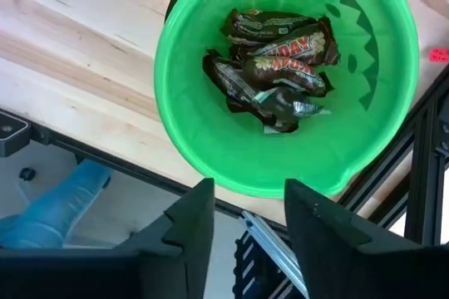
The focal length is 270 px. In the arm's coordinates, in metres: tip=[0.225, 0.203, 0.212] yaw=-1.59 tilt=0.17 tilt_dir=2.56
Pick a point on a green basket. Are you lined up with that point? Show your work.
Green basket: at (286, 92)
Going straight down, the gripper lands at: (258, 89)
Gap right in the picture ≈ 0.024 m
Gap up in the picture ≈ -0.002 m
Picture right, in the arm's axes = (cos(yaw), sin(yaw)) = (cos(-1.59), sin(-1.59)) = (-0.019, -1.000)
Picture up, in the arm's axes = (-sin(yaw), cos(yaw)) = (1.000, -0.019)
Move = gap right × picture right + gap up × picture up = 0.024 × (-0.019, -1.000) + (-0.002) × (1.000, -0.019) = (-0.002, -0.024) m
New position = tip + move = (0.225, 0.203) + (-0.002, -0.024) = (0.223, 0.179) m
Distance to move = √((-0.002)² + (-0.024)²) = 0.024 m
Lined up (within 0.02 m)? 0.024 ≥ 0.02, so no
